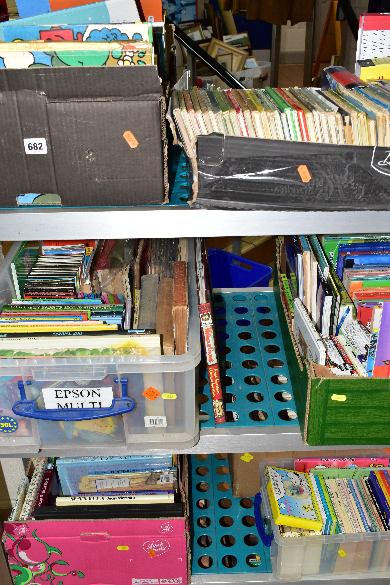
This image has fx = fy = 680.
Which object has the greater depth, the blue plastic basket or the children's picture book at (292, 499)? Format: JSON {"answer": "blue plastic basket"}
